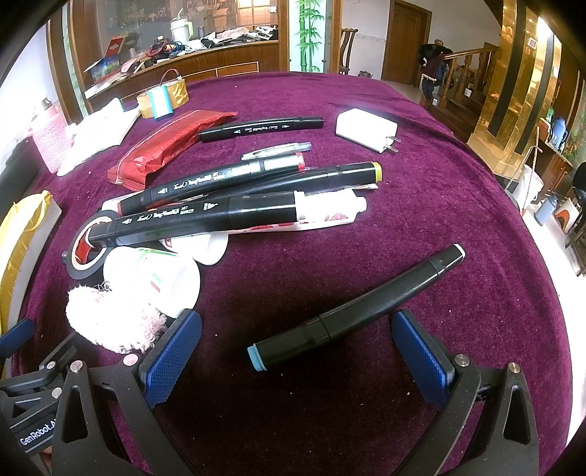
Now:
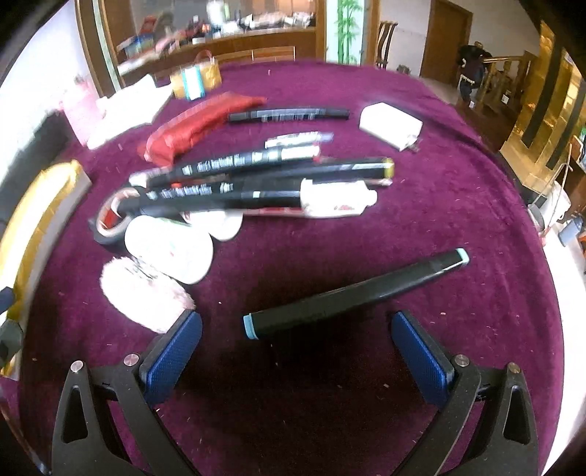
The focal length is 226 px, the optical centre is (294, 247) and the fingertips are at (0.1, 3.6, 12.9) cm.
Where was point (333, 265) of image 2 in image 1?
[331, 278]
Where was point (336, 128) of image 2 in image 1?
[312, 137]
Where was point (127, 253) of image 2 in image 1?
[107, 287]
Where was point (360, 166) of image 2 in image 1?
[348, 172]
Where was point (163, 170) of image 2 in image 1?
[138, 194]
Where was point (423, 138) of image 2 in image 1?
[400, 138]
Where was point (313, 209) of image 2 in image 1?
[304, 222]
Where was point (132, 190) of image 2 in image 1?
[105, 218]
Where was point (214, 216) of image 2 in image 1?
[198, 240]
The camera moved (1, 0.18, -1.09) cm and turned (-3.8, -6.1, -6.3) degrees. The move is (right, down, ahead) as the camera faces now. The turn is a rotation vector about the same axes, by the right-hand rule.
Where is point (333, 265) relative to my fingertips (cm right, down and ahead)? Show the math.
In image 1: (331, 278)
Lens distortion: small
With the camera's turn undone = (331, 278) rotated by (3.8, 6.1, 6.3) degrees = (353, 269)
Parallax in x = 353 - 333 = 20 px
Pixels from centre = 353 - 294 = 59 px
Depth = (focal length * move right - pixels from centre * move ahead) / parallax = (226 * 1 - 59 * (-1.09)) / 20 = (226 - (-64.31)) / 20 = 290.31 / 20 = 14.5 cm
Right of the camera = (x - centre x) * depth / focal length = (333 - 294) * 14.5 / 226 = 2.5 cm
Down from the camera = (y - centre y) * depth / focal length = (265 - 247) * 14.5 / 226 = 1.2 cm
From the fingertips = (right, down, depth) - fingertips = (2.5, 1.2, 14.5) - (0.1, 3.6, 12.9) = (2.4, -2.4, 1.6) cm
Between the fingers? no
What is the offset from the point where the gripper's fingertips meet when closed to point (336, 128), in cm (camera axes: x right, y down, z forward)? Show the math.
In image 1: (312, 137)
Lens distortion: too large to triangulate
Depth by eye ~ 22.9 cm
Right of the camera ~ 4.8 cm
Down from the camera ~ -13.6 cm
From the fingertips = (right, down, depth) - fingertips = (4.8, -13.6, 22.9) - (0.1, 3.6, 12.9) = (4.7, -17.2, 10.0) cm
Between the fingers? no
